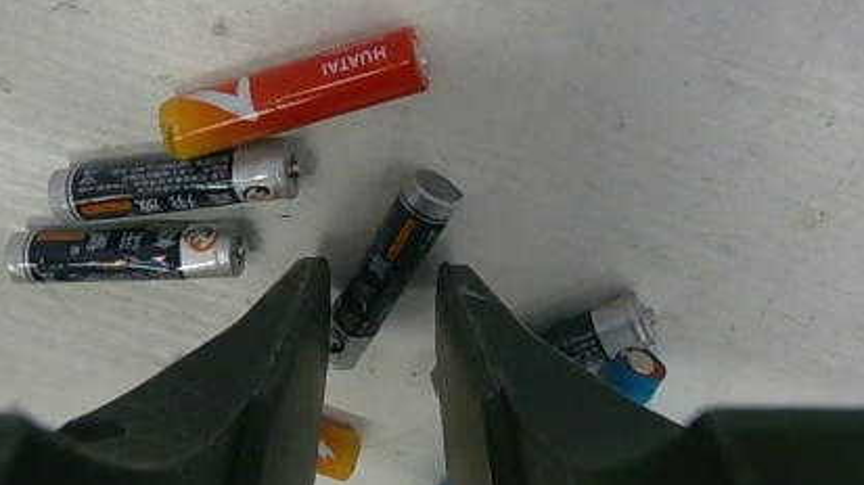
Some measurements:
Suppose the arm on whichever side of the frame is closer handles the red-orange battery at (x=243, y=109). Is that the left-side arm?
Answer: yes
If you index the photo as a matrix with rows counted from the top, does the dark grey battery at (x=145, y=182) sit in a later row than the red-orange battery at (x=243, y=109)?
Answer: yes
